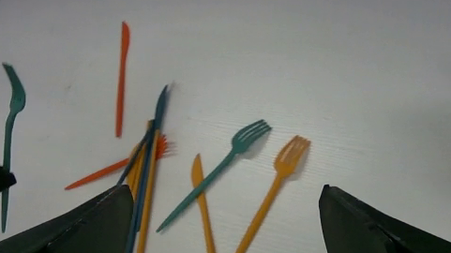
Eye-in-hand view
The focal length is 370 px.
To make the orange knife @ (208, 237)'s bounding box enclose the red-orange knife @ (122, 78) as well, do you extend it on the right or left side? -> left
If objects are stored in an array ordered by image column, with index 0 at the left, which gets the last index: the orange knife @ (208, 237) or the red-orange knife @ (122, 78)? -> the orange knife
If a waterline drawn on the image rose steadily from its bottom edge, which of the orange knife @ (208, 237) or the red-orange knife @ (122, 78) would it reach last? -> the red-orange knife
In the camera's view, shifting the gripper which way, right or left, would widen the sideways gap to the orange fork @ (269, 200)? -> left
